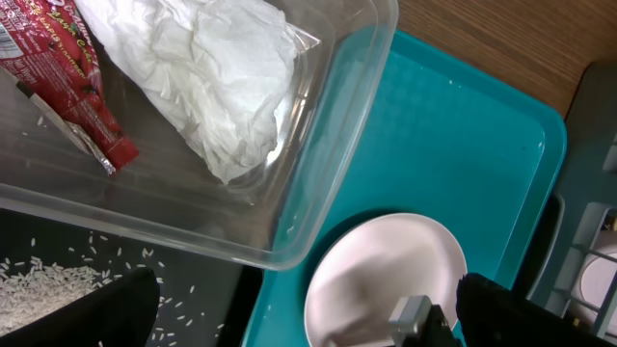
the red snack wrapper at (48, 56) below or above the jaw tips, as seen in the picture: above
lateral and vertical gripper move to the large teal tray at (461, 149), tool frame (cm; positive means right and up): (16.5, -5.3)
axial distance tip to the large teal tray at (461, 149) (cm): 24.6
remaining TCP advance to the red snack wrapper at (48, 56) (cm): 13.4
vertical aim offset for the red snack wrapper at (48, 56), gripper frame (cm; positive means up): 5.3
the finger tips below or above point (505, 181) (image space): below
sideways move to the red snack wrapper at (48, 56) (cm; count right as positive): -16.2
